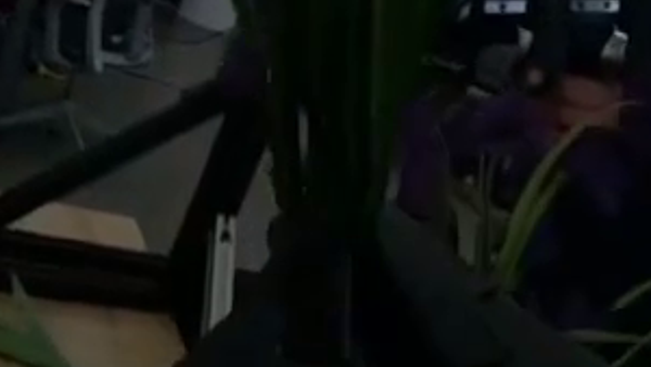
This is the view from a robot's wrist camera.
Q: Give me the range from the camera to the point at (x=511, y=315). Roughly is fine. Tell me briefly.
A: 7 cm, roughly.
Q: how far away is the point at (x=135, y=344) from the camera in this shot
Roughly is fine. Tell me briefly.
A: About 60 cm from the camera.
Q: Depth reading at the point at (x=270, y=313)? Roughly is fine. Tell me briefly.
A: It's roughly 7 cm from the lens.
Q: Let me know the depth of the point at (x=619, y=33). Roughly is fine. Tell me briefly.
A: Depth: 58 cm.
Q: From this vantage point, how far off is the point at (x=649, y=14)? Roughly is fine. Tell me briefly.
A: The camera is 57 cm from the point at (x=649, y=14).
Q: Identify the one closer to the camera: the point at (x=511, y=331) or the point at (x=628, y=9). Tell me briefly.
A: That's the point at (x=511, y=331).
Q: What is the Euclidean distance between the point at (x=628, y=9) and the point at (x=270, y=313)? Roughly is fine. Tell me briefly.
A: 59 cm
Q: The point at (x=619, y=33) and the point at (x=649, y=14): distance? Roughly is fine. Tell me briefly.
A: approx 3 cm
